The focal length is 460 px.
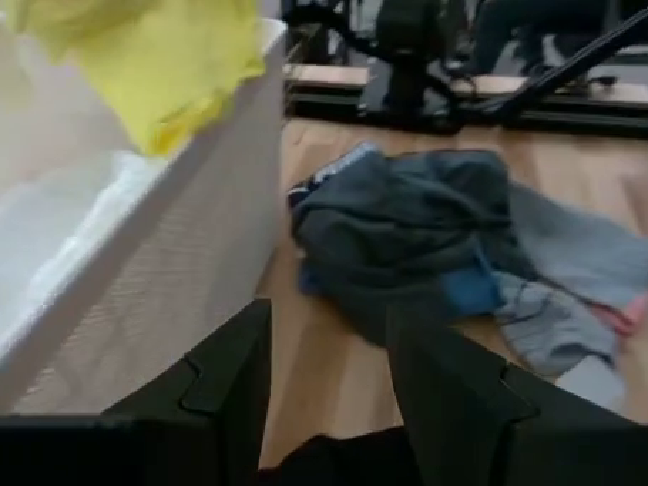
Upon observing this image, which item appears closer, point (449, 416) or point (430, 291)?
point (449, 416)

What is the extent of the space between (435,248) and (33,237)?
1.132 feet

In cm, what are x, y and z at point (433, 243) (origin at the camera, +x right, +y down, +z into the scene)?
(9.4, 0.0, 41.0)

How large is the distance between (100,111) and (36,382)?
1.245 feet

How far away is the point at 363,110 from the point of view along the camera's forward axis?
688 mm

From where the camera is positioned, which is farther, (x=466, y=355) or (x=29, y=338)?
(x=29, y=338)

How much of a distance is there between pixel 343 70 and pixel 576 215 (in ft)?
1.558

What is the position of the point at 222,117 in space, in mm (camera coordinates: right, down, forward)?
(-59, -73, 265)

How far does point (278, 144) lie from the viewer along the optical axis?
1.334ft

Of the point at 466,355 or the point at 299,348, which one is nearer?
the point at 466,355

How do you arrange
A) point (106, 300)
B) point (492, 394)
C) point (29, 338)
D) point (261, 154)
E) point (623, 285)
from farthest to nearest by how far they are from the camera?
point (623, 285) → point (261, 154) → point (106, 300) → point (29, 338) → point (492, 394)

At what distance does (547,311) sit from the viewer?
0.408 meters

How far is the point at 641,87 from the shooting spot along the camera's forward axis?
75.8 cm

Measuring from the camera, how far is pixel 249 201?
13.99 inches

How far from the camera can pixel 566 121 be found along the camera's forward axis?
0.663 metres

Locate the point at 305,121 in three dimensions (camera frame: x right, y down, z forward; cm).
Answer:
(-3.0, -18.5, 70.7)

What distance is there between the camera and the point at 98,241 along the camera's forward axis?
0.171 metres

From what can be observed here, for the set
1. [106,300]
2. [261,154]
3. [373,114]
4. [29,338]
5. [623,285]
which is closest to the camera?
[29,338]

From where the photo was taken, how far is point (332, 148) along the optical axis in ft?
2.115

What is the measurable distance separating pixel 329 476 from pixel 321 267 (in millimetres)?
179

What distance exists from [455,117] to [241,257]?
44.0 cm

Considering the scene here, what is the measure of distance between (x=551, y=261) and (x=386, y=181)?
0.185 m

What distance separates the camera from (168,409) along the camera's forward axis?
0.190 ft
